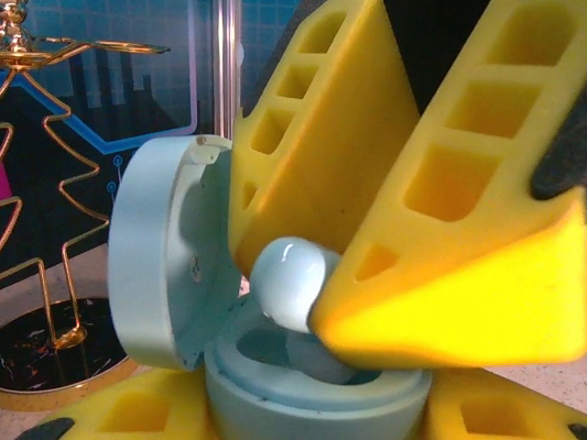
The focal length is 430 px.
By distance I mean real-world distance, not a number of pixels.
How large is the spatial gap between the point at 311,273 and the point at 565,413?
1.69 inches

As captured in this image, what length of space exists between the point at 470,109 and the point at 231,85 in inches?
32.97

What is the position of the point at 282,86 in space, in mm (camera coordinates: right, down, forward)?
(-2, -28, 90)

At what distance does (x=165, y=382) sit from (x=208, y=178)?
0.036 meters

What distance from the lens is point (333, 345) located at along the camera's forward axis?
0.060 metres

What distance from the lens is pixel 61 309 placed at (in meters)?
0.488

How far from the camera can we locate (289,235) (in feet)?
0.270

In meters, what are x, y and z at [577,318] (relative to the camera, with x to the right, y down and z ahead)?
(0.036, 0.013, 0.053)

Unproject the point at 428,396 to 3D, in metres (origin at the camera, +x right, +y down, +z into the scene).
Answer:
(0.021, 0.028, 0.067)

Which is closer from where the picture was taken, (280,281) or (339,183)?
(280,281)

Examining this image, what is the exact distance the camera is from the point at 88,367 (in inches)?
16.01

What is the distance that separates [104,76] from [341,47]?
64.3cm

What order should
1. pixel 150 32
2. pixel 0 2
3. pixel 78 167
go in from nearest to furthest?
pixel 0 2 → pixel 78 167 → pixel 150 32

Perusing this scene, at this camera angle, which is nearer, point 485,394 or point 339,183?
point 485,394

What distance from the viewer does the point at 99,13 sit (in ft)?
1.974

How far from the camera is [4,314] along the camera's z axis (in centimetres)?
51.0

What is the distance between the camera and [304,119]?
0.079m

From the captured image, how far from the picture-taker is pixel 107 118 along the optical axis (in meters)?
0.651

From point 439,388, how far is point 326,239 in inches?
1.39

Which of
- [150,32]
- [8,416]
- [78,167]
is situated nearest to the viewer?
[8,416]

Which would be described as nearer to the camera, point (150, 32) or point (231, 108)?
point (150, 32)

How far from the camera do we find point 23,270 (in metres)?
0.580

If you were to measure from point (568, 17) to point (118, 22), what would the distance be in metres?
0.698
